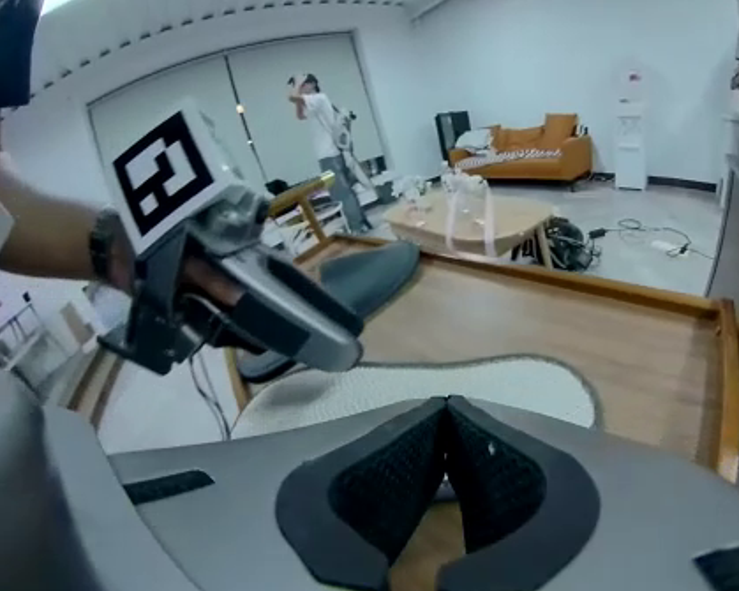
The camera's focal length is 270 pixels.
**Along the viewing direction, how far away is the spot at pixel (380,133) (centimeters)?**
355.6 cm

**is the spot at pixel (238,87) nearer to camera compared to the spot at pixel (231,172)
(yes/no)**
No

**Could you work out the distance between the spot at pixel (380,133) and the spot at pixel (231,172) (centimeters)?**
411.7 cm

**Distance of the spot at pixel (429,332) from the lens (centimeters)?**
26.1 cm

